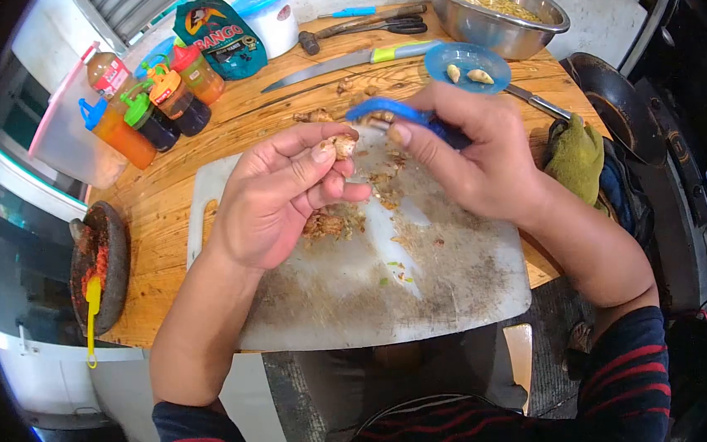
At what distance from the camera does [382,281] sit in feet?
0.788

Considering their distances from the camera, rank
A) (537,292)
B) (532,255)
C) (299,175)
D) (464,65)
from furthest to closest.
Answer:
(537,292) > (464,65) > (532,255) > (299,175)

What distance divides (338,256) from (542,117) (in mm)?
342

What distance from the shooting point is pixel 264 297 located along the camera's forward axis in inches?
9.97

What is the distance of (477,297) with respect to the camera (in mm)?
220

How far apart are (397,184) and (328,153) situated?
122 mm

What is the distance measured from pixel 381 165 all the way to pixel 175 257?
0.998ft

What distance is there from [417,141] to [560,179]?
20.4 centimetres

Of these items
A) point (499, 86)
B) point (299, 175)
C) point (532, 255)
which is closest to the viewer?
point (299, 175)

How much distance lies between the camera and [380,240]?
0.252 metres

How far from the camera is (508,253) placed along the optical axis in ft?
0.739

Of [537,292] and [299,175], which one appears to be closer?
[299,175]

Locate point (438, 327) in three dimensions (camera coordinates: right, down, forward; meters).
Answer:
(0.079, 0.100, 0.218)

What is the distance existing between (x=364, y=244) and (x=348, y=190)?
86 millimetres

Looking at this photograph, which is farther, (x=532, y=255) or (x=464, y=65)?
(x=464, y=65)

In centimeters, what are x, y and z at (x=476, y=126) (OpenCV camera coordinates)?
(7.0, -5.4, 12.8)

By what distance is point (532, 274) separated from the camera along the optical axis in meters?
0.224

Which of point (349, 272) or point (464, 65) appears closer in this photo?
point (349, 272)

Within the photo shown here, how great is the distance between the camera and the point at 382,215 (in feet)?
0.854

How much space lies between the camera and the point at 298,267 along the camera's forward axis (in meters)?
0.257

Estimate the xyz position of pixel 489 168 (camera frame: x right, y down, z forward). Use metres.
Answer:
(0.083, -0.032, 0.138)

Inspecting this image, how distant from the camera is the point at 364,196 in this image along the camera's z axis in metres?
0.182

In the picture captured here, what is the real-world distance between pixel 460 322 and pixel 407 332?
51 mm
